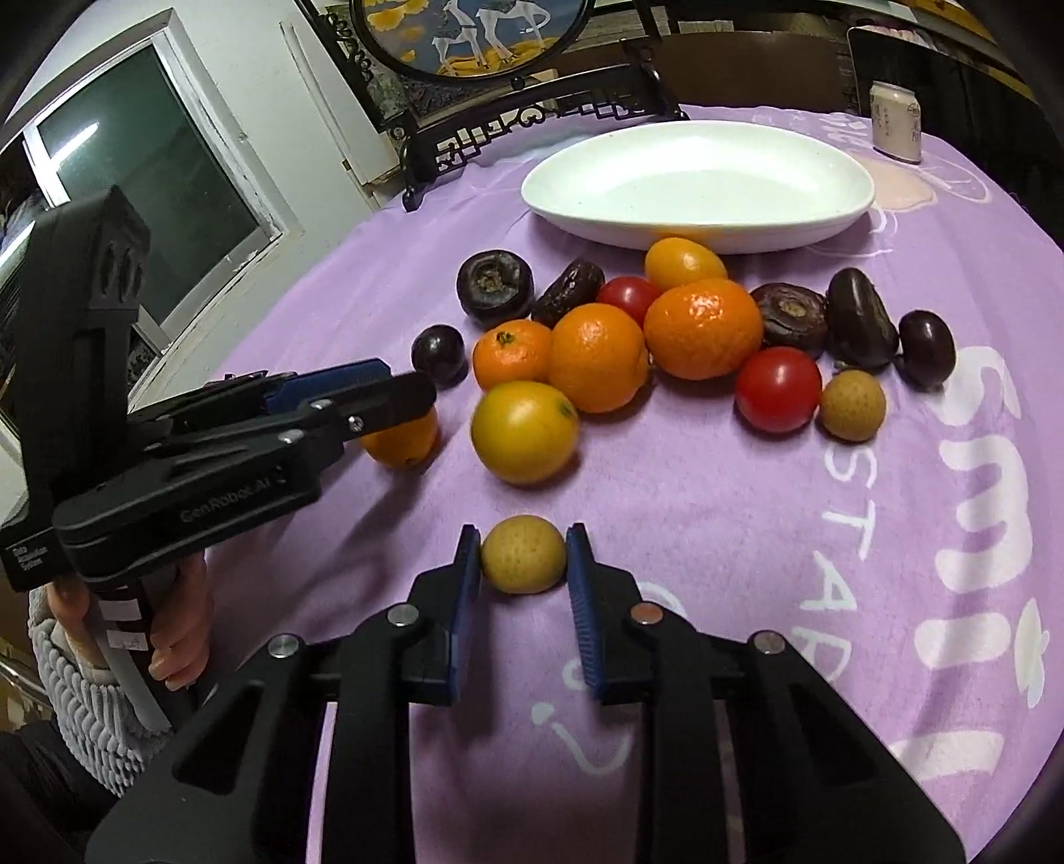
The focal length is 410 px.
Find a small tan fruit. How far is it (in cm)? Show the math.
Location: (524, 553)
Edge pixels: (523, 515), (523, 595)
Apparent span = 595 - 515 = 80 px
Actual span ≈ 2.4 cm
Depth = focal length × actual span / apparent span = 410 × 2.4 / 80 = 12.3 cm
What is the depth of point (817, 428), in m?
0.122
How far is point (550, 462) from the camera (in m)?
0.134
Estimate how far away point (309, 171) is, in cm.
103.5
